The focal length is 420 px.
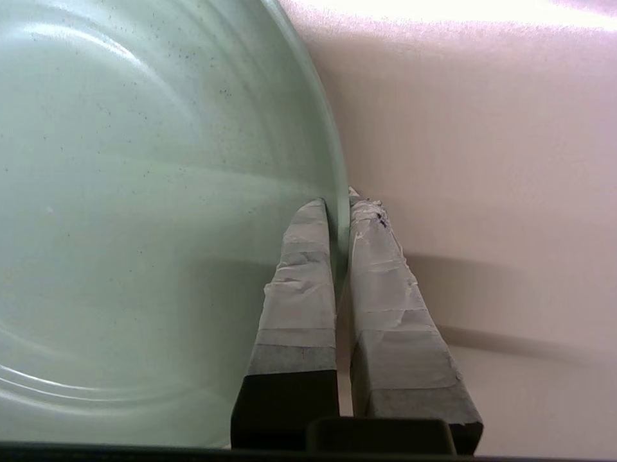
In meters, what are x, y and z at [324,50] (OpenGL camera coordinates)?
(0.005, 0.052, -0.120)

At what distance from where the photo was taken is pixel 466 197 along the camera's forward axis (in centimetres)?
12.7

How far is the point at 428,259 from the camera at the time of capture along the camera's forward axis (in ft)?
0.45

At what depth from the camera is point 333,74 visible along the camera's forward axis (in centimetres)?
12.2

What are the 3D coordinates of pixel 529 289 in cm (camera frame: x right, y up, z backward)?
(7.4, -2.0, -13.9)

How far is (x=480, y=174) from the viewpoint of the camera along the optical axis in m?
0.12

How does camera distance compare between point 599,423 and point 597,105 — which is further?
point 599,423

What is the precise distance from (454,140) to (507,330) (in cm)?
7.2

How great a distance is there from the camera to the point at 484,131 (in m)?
0.12

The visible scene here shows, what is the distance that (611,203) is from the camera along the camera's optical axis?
0.13 m

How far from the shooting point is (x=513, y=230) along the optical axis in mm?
131

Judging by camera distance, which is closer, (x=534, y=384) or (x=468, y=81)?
(x=468, y=81)

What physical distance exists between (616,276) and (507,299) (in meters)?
0.04

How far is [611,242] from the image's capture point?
131 mm

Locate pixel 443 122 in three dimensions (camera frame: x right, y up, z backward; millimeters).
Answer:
(39, 31, -120)

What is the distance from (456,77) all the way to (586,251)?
0.07m

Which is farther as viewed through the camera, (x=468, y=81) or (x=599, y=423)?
(x=599, y=423)

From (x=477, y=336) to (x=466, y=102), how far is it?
82 millimetres

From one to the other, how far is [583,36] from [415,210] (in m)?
0.06

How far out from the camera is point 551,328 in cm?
14.5

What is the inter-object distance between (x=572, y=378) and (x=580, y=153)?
8.7 cm
